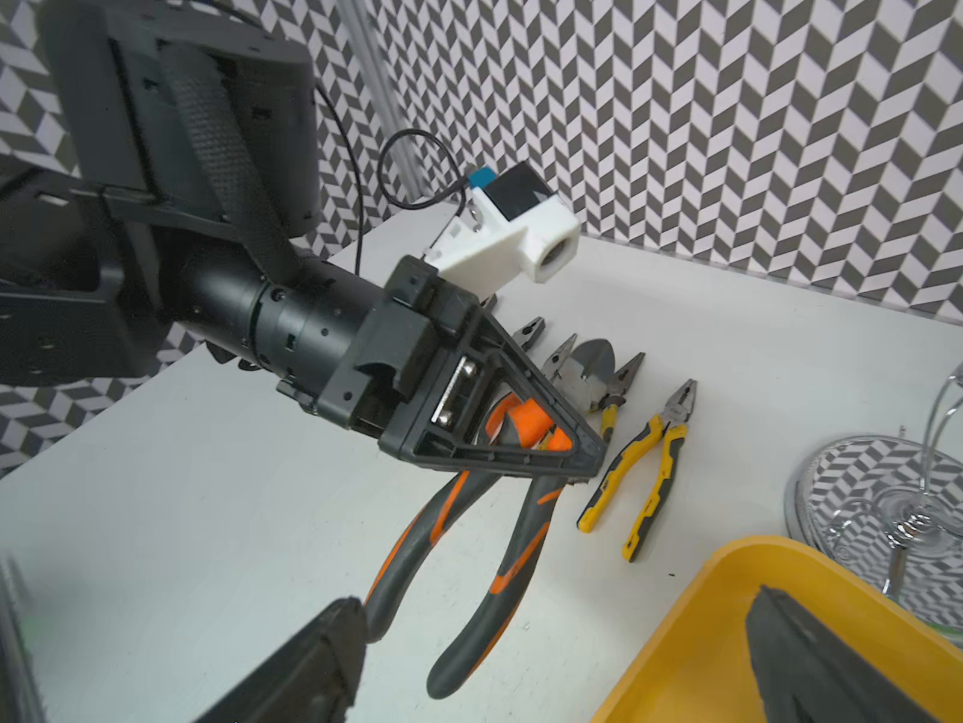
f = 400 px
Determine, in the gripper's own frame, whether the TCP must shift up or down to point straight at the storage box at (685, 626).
Down
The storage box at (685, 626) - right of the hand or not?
Yes
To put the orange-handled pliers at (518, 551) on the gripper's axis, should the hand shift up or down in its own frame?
Down
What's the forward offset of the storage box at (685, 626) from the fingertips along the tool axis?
Approx. 95 mm
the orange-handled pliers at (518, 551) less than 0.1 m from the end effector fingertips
Yes
